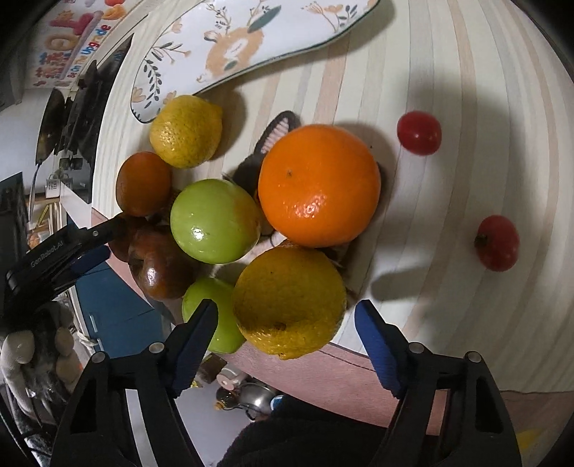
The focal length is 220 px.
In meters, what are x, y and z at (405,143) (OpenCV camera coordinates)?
(0.064, -0.054, 0.098)

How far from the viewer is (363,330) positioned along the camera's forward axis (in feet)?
0.326

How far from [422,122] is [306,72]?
0.297 feet

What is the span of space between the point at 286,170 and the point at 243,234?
0.156ft

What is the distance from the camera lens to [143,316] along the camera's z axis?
127.3 centimetres

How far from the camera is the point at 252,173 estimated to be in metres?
0.156

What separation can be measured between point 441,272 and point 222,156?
17.9cm

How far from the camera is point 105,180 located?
0.278 meters

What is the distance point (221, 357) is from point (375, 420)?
0.551 feet

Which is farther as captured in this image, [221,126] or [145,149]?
[145,149]

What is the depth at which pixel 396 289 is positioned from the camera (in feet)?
0.414

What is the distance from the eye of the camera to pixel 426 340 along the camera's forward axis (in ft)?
0.395

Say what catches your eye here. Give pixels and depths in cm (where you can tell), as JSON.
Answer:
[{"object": "green apple", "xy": [215, 221], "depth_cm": 11.9}, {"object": "large yellow citrus", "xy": [288, 301], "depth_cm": 9.6}, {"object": "black stove", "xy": [82, 108]}, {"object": "oval floral plate", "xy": [244, 40]}]

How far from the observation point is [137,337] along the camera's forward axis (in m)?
1.219

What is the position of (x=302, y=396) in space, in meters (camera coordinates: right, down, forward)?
(0.016, 0.141, 0.172)

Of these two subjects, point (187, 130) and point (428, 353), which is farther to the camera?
point (187, 130)

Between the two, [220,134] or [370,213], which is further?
[220,134]

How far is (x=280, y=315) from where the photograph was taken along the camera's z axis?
0.095m
